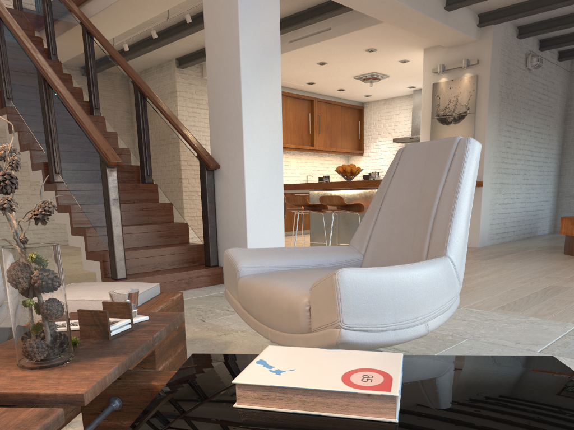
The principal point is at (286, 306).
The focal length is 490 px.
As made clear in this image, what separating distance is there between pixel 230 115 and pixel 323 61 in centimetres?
435

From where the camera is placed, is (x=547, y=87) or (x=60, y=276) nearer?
(x=60, y=276)

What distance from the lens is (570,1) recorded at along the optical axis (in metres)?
5.64

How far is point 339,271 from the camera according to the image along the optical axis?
1.53 m

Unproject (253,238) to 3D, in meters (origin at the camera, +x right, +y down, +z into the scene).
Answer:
(-0.29, -0.57, 4.16)

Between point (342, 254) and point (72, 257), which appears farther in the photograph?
point (72, 257)

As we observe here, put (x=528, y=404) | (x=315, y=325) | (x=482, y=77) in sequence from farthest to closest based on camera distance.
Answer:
(x=482, y=77) > (x=315, y=325) > (x=528, y=404)

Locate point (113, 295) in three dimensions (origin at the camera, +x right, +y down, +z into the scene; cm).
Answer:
(-52, -3, 148)

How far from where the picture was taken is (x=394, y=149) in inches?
421

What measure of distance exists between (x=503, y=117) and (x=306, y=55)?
2995 millimetres

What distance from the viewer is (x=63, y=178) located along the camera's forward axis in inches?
167

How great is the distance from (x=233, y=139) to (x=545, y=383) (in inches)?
137

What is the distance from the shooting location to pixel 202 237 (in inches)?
176

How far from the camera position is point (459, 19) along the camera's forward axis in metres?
6.07

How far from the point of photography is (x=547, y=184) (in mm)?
8640

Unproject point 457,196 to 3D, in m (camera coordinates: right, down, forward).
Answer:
(0.69, -0.44, 1.99)

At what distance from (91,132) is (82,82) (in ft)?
7.98

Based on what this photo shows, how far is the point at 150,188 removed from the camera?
16.0ft

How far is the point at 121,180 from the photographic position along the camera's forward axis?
16.1 feet

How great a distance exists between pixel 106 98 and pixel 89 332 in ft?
15.6

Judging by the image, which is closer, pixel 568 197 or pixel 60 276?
pixel 60 276

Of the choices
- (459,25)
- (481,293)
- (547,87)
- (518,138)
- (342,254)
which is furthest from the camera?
(547,87)

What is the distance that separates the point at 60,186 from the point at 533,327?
3883mm
